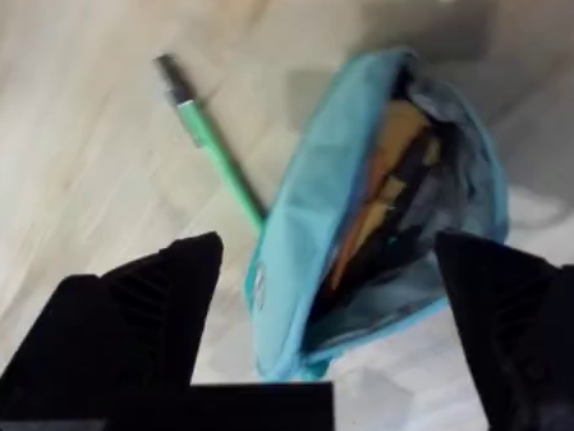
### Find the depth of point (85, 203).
42.5 centimetres

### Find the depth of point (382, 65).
20.5 centimetres

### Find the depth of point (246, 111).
31.1 centimetres

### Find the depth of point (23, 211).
46.7 centimetres

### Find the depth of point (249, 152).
32.6 centimetres

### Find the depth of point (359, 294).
26.0 centimetres

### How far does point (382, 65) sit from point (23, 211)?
39.7 centimetres

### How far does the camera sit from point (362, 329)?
24.5 centimetres

